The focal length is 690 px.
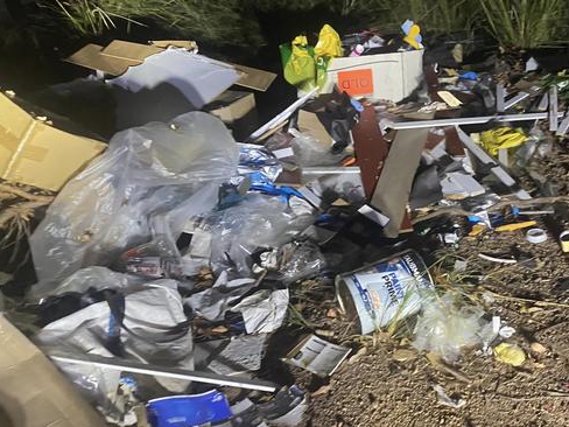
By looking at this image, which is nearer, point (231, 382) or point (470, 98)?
point (231, 382)

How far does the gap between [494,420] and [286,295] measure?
38.2 inches

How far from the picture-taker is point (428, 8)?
491 cm

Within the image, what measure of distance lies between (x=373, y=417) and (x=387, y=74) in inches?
88.2

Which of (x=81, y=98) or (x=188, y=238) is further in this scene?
(x=81, y=98)

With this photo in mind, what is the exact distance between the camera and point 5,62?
4597mm

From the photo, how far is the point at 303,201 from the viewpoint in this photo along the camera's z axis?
3384 millimetres

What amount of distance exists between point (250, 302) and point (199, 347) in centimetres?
28

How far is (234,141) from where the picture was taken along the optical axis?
135 inches

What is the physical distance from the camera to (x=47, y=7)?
5.04 m

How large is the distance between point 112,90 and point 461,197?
201 cm

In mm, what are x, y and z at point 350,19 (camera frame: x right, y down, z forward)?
(483, -1423, 5048)

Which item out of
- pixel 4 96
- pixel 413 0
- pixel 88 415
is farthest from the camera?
pixel 413 0

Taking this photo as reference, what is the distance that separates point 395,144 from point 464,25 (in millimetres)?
1733

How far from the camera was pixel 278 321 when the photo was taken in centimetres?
285

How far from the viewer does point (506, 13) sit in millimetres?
4542

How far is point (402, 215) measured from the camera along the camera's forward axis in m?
3.28

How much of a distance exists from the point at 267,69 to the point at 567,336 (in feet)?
9.43

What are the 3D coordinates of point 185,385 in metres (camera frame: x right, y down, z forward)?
(-0.36, 0.63, 2.55)

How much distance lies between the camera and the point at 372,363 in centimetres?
266

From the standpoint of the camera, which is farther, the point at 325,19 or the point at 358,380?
the point at 325,19

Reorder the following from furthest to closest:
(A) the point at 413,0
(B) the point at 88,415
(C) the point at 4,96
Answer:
1. (A) the point at 413,0
2. (C) the point at 4,96
3. (B) the point at 88,415

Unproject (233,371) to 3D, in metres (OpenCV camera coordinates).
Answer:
(-0.20, 0.61, 2.69)
